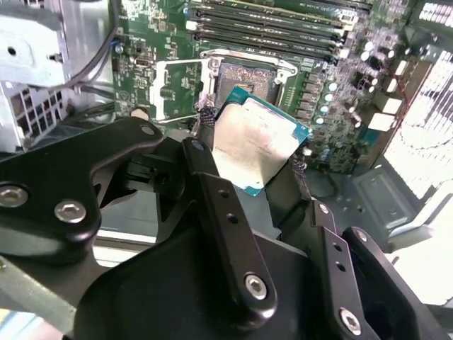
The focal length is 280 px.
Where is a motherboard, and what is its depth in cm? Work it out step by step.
Location: (316, 59)
Endpoints: (115, 86), (381, 86)
Apparent size = 381 − 115 = 266 px
Real size ≈ 28.9 cm
Distance = focal length × real size ÷ apparent size = 280 × 28.9 ÷ 266 = 30.4 cm
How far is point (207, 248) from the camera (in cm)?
7.3
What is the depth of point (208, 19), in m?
0.265
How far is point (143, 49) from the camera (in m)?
0.286
